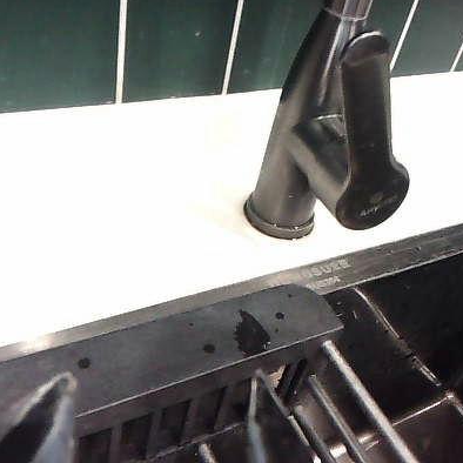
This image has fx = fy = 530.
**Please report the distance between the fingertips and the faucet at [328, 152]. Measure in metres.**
0.209

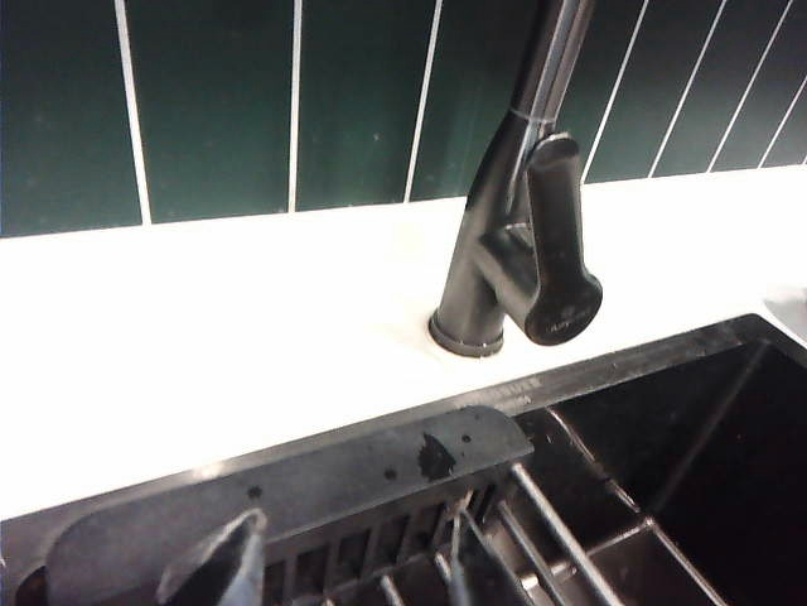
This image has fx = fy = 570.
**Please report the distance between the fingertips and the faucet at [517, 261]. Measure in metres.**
0.208

